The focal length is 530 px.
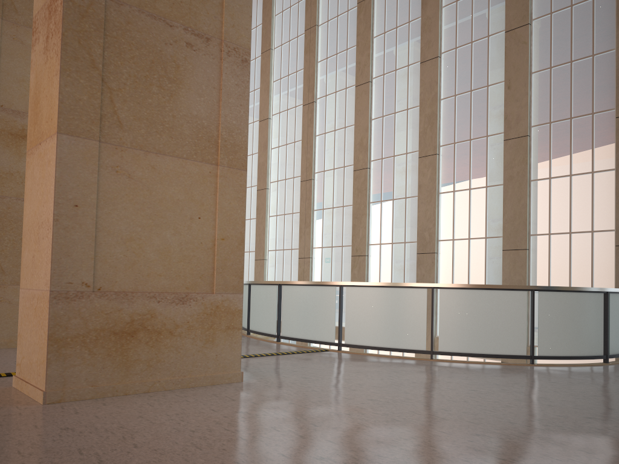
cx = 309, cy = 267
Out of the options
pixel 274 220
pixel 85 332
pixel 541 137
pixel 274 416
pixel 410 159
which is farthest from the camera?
pixel 274 220

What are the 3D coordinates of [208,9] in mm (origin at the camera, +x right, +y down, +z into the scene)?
(-1624, -4125, 8578)

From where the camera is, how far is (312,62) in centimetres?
2414

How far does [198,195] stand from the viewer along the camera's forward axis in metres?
8.42

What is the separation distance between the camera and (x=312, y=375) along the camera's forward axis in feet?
31.8

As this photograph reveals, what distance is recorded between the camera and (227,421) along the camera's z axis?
6.23 meters

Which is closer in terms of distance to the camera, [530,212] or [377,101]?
[530,212]

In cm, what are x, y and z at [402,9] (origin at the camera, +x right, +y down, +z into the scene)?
(359, -990, 2054)

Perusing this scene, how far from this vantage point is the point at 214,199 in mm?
8611

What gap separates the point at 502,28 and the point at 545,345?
1098 centimetres

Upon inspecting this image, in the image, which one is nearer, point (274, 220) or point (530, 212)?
point (530, 212)

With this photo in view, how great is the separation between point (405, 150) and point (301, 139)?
603cm

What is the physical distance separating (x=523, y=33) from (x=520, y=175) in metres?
4.46

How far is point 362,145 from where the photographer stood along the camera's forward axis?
21577mm

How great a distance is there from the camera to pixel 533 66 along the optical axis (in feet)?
54.2

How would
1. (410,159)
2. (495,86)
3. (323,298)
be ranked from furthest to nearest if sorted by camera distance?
(410,159) → (495,86) → (323,298)

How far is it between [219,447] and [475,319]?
831 cm

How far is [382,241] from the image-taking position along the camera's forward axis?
2077cm

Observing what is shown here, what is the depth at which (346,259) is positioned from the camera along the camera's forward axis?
22.2 meters

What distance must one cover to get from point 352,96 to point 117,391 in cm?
1789

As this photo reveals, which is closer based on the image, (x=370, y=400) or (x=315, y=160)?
(x=370, y=400)

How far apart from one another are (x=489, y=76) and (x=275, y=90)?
38.7ft

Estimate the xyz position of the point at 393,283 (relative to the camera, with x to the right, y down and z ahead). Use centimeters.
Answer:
(199, 40, 1274)
